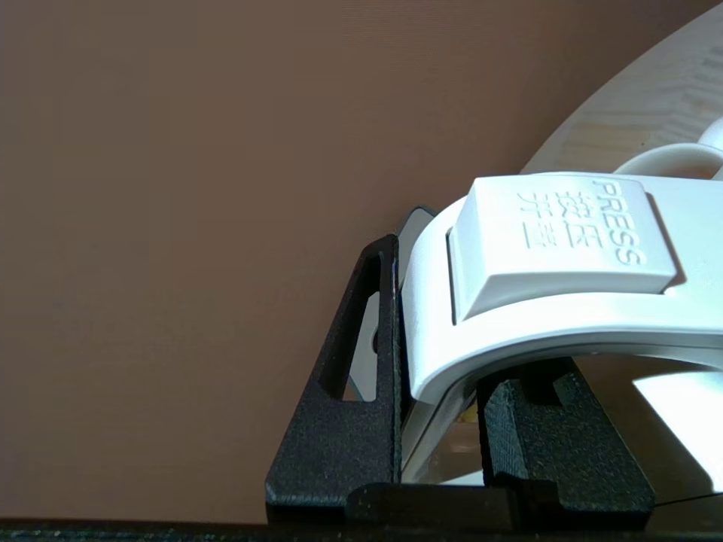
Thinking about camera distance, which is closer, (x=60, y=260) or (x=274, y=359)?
(x=60, y=260)

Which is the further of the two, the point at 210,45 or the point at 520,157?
the point at 520,157

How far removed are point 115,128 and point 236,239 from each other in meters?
0.117

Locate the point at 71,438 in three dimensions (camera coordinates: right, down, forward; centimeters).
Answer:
(-24.2, 14.0, 42.1)

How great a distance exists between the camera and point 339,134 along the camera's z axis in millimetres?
410

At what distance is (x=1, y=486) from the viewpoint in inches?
16.29

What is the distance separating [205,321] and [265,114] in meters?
0.180

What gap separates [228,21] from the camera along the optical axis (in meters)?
0.349

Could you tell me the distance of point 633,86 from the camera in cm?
43.2

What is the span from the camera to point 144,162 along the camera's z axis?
0.363 meters

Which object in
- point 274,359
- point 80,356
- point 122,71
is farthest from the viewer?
point 274,359

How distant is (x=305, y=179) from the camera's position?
1.357 ft

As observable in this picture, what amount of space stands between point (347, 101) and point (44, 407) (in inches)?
13.58

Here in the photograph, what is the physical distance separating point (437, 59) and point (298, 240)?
0.639 ft

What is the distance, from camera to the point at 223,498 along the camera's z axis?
510mm

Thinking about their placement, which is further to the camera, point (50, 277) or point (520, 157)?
point (520, 157)

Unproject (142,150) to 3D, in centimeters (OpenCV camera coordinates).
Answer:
(-15.5, -8.5, 35.9)

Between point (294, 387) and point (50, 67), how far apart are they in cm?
32.4

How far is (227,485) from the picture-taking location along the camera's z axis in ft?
1.655

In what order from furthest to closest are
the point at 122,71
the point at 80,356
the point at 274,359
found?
the point at 274,359 > the point at 80,356 > the point at 122,71

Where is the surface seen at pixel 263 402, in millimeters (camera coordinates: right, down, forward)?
(-95, 128, 483)

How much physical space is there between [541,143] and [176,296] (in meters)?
0.376

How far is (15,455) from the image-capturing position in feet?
1.341
